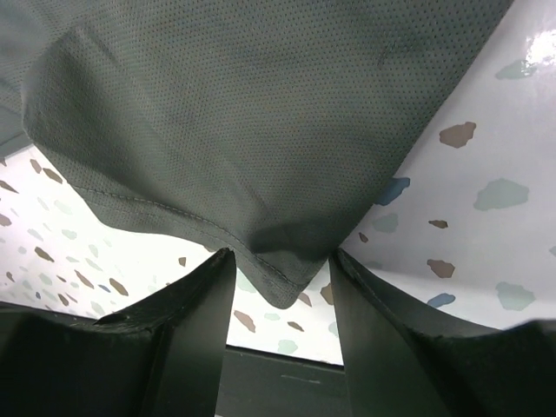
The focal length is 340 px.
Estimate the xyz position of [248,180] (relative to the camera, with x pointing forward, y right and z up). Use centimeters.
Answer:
(14.0, -1.5, 1.4)

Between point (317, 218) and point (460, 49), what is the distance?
73 millimetres

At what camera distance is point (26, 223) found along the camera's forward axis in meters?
0.255

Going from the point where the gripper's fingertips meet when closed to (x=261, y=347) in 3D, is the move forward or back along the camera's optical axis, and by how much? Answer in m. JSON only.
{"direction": "forward", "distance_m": 0.077}

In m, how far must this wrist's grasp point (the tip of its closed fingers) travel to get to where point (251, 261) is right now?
0.019

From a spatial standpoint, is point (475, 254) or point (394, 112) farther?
point (475, 254)

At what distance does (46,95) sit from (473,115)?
0.467 feet

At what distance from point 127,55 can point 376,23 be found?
8.4 centimetres

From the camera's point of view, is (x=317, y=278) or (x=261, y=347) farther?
(x=261, y=347)

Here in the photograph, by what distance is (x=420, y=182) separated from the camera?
0.115 meters

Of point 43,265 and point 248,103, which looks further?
point 43,265

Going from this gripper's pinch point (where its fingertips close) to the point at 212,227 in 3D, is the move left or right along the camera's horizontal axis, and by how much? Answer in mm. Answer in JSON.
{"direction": "left", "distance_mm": 33}

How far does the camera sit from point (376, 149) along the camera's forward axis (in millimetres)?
109

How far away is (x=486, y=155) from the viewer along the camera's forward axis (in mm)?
101

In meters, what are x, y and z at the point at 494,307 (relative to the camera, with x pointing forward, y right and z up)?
(0.133, 0.083, -0.037)

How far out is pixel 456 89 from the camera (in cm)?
9.4

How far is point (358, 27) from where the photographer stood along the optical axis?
92 millimetres

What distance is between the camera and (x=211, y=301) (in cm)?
10.1

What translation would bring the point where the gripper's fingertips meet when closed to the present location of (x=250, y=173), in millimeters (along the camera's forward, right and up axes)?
(-12, -12, 34)

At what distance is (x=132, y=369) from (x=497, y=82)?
0.106 meters

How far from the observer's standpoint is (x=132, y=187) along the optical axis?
14.5cm

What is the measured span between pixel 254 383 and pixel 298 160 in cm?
19.9

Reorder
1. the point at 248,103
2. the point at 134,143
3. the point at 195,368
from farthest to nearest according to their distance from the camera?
the point at 134,143 > the point at 248,103 > the point at 195,368

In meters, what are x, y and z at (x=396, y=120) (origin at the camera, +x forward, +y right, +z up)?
(0.101, 0.033, 0.028)

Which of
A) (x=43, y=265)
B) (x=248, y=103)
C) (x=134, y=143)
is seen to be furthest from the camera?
(x=43, y=265)

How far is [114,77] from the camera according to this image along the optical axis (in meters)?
0.125
